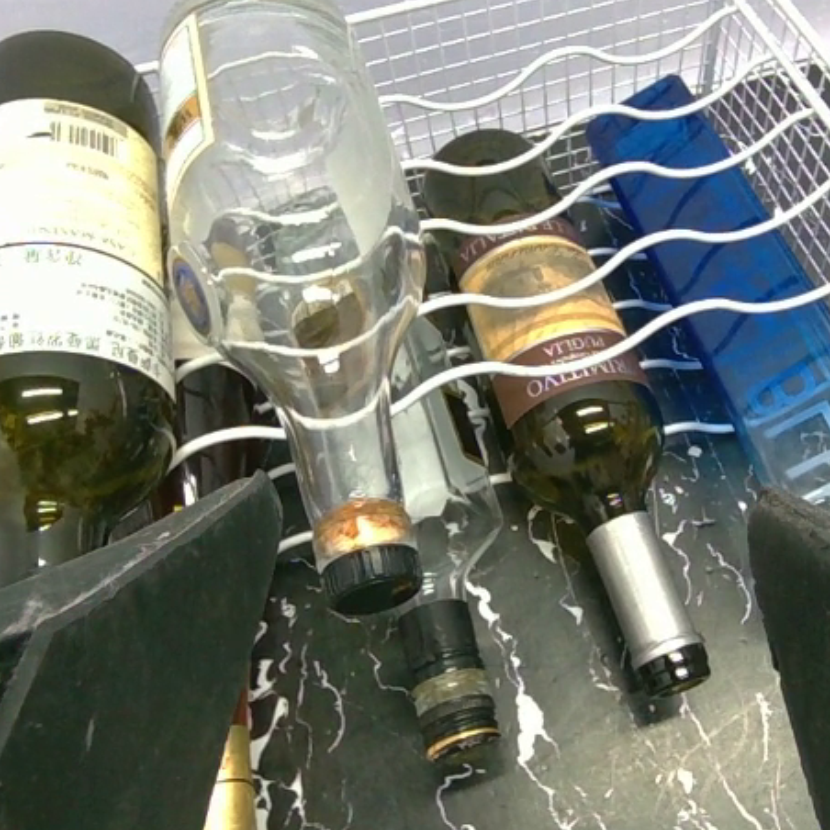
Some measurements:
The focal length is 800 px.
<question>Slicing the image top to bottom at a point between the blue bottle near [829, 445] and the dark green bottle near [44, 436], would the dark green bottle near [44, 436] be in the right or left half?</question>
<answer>Left</answer>
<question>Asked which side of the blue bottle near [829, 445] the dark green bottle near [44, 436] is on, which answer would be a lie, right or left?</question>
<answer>Right</answer>
